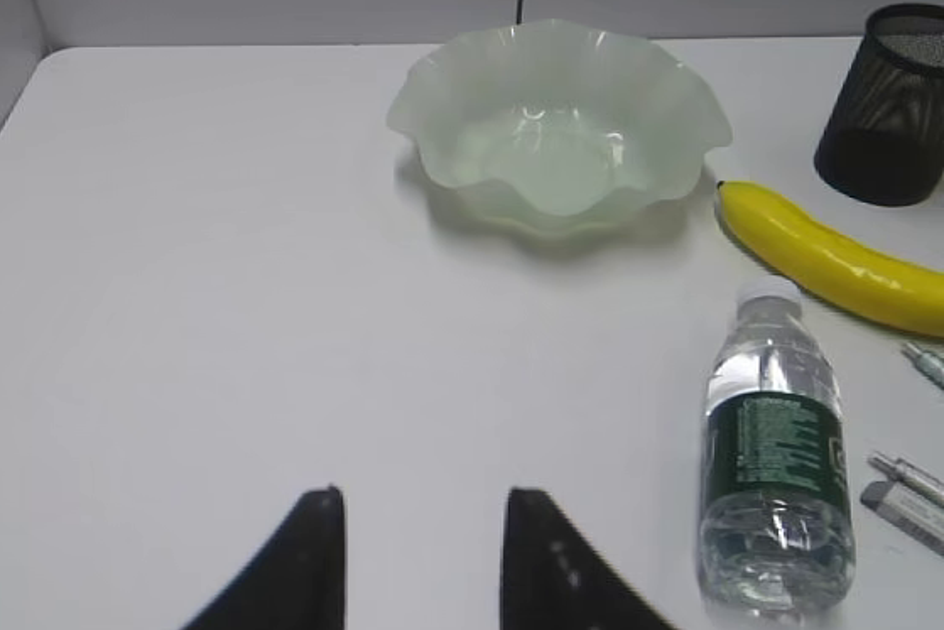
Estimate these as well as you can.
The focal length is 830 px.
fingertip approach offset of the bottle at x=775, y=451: 19.9cm
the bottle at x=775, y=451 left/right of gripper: Right
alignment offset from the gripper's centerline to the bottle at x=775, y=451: Right 14.6cm, then down 9.3cm
